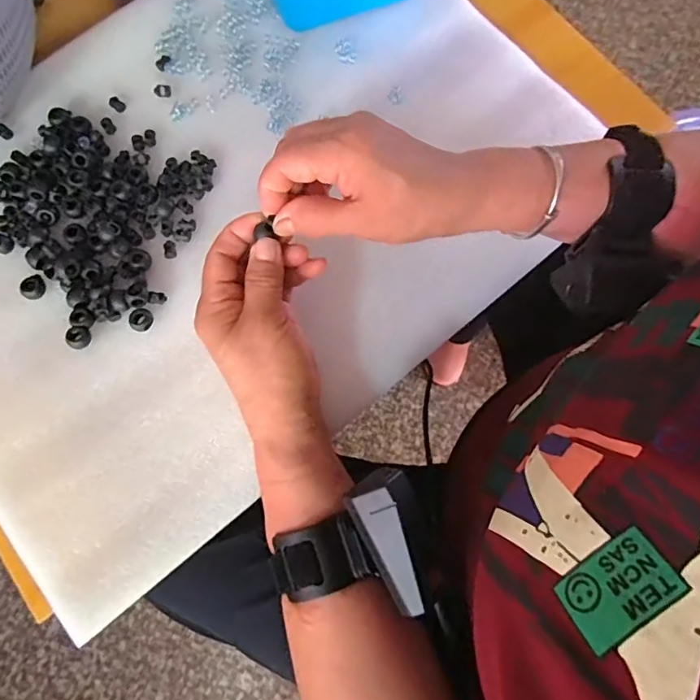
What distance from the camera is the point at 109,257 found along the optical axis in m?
0.348

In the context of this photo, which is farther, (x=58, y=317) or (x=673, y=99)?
(x=673, y=99)

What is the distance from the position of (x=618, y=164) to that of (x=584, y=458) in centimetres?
18.1

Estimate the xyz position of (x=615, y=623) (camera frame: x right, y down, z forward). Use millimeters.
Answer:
(80, 83, 172)

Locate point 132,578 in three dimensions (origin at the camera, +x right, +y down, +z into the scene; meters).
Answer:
(-0.133, 0.136, 0.311)

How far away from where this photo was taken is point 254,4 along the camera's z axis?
40.2 cm

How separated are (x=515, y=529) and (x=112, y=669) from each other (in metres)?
0.786

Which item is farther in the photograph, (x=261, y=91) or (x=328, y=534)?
(x=261, y=91)

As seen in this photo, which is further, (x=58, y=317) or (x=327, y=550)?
(x=58, y=317)

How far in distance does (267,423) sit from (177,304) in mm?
118

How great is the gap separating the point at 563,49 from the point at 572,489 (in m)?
0.421

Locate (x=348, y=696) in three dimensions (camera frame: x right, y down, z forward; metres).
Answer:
(-0.003, 0.173, 0.274)

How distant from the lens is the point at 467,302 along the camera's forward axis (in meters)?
0.372

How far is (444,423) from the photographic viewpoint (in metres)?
0.860

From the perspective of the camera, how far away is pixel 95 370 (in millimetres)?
336

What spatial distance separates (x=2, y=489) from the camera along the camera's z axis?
0.994 feet

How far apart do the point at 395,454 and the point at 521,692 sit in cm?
66.4

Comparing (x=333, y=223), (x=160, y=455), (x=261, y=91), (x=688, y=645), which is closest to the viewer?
(x=688, y=645)

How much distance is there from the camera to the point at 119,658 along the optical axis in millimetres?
761

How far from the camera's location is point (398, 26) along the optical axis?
16.26 inches

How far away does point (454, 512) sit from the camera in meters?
0.328

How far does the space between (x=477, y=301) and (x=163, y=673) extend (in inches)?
28.96

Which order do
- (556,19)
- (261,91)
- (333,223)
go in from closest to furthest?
1. (333,223)
2. (261,91)
3. (556,19)
